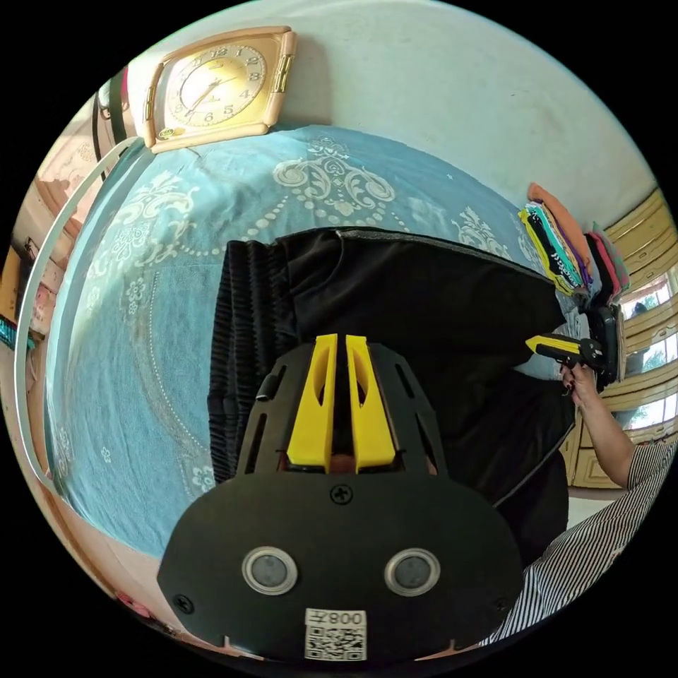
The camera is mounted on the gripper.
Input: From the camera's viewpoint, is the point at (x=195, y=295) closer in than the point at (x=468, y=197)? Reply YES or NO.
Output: YES
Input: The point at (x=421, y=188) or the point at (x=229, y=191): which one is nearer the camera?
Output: the point at (x=229, y=191)
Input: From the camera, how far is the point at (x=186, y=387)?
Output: 19.1 cm
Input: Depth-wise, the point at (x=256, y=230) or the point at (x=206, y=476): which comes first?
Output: the point at (x=206, y=476)
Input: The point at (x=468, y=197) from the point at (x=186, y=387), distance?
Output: 82.3 cm
